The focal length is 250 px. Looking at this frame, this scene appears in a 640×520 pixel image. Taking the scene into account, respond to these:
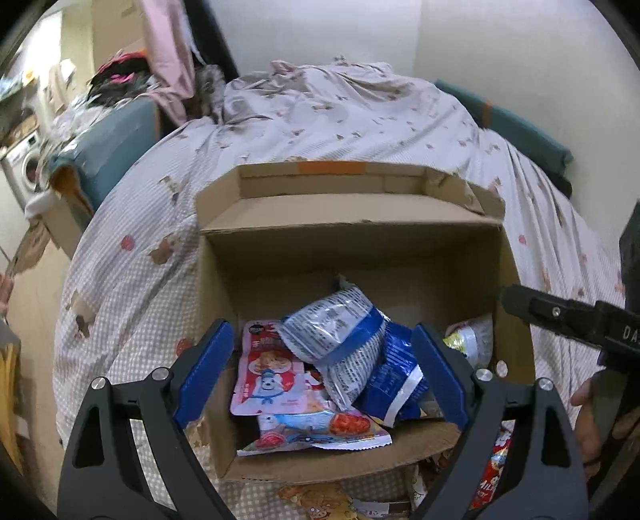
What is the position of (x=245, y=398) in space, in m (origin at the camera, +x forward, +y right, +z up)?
(0.163, -0.059, -0.110)

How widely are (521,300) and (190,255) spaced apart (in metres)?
0.36

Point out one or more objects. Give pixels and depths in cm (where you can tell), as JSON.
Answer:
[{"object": "dark blue bag", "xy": [396, 379], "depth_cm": 17.1}, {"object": "open cardboard box", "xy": [400, 244], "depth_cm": 22.0}, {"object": "grey-and-blue bag", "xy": [340, 336], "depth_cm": 19.5}, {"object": "washing machine", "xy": [24, 167]}, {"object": "teal bin", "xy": [108, 156]}, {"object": "pink packet", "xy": [268, 372], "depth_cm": 18.4}]

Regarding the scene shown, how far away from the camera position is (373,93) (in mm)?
939

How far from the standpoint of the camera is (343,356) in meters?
0.19

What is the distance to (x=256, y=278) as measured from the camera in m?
0.25

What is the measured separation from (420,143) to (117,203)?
0.71 metres

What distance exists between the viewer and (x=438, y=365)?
7.8cm

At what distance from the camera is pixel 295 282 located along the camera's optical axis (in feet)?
0.86

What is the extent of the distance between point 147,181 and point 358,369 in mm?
439

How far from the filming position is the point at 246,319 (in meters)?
0.24

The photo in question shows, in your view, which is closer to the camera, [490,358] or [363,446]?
[363,446]

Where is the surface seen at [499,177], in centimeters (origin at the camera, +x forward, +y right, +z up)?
(48.5, 45.7, 20.3)

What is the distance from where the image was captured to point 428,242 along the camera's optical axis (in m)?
0.22

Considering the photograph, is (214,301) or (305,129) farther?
(305,129)

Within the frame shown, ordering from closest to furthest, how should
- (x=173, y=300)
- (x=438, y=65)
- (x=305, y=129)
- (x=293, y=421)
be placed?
(x=293, y=421) < (x=173, y=300) < (x=305, y=129) < (x=438, y=65)

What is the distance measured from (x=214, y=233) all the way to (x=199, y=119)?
0.79 m

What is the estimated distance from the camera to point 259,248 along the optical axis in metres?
0.20
